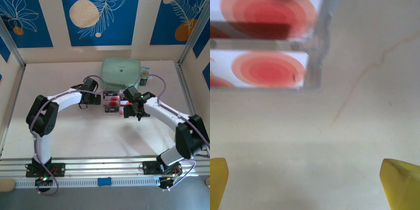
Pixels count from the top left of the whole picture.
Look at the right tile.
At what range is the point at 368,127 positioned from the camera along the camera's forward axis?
0.177m

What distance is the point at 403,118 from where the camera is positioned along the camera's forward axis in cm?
18.2

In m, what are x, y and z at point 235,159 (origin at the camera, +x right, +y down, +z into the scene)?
(-0.078, 0.053, 0.162)

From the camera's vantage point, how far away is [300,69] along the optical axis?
0.404ft

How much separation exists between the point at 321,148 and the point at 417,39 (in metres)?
0.139

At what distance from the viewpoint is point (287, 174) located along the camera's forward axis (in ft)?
0.569

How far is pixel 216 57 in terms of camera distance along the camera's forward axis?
0.347 feet

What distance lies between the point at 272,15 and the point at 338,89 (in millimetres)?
93

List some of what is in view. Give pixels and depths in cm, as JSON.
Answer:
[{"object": "cards", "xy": [268, 69], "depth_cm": 12.0}, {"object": "tray", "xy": [317, 52], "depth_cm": 15.6}]

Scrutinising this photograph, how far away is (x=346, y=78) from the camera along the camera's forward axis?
0.165m

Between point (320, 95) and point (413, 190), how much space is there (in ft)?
0.352

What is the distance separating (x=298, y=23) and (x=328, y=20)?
0.060m

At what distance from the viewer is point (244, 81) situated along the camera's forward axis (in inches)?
5.32

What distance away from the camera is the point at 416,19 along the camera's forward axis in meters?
0.165

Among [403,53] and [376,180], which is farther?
[376,180]

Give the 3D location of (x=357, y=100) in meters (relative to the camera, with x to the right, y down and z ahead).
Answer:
(0.041, -0.005, 0.170)

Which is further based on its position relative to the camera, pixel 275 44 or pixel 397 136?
pixel 397 136

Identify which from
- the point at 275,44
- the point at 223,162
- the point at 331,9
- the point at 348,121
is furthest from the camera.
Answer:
the point at 348,121
